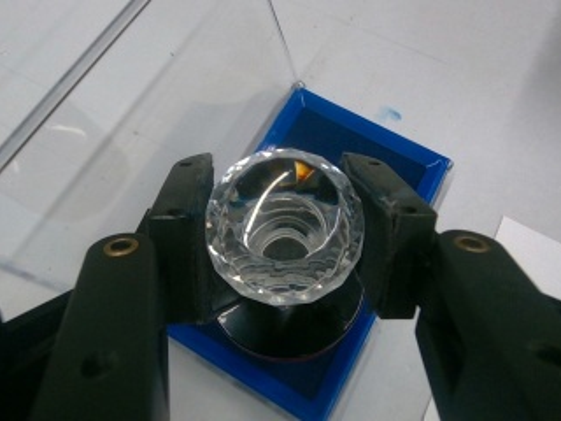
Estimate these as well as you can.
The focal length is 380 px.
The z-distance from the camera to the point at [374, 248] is 9.0 cm.
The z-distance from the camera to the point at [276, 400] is 14.8 cm.
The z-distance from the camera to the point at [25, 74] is 20.6 cm.
